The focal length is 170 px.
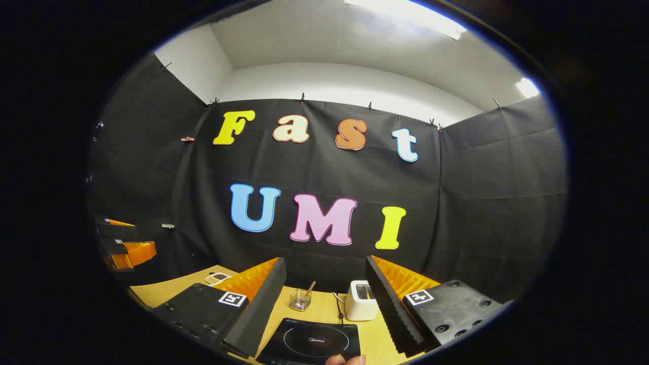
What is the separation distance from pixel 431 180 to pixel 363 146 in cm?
56.3

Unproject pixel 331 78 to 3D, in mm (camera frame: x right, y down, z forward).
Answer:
(65, -1277, 1357)

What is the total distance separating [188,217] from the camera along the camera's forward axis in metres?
0.81

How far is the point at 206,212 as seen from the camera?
862 mm

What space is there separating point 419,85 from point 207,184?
271.7cm

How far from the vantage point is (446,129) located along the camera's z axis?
39.53 inches

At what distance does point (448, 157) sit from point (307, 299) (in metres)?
1.35

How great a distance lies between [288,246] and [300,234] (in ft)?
0.40

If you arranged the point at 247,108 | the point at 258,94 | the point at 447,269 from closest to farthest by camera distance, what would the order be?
the point at 447,269 → the point at 247,108 → the point at 258,94

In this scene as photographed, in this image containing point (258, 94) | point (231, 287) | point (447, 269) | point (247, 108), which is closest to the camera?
point (231, 287)

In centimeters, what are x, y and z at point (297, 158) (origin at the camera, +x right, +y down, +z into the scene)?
(-17.4, -20.4, 102.3)

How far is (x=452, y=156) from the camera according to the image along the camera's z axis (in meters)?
0.91

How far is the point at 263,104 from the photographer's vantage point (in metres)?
1.10

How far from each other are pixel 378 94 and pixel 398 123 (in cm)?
58.3

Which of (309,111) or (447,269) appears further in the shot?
(309,111)

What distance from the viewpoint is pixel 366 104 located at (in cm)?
127.0

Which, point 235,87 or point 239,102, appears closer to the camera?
point 239,102

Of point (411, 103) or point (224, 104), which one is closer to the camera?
point (224, 104)

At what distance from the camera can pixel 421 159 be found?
102.2 centimetres

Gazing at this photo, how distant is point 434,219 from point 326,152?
35.81 inches

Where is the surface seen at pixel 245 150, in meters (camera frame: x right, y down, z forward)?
(-0.542, -0.278, 0.989)

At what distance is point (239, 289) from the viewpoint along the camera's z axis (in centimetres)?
7.8

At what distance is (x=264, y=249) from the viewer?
902 millimetres
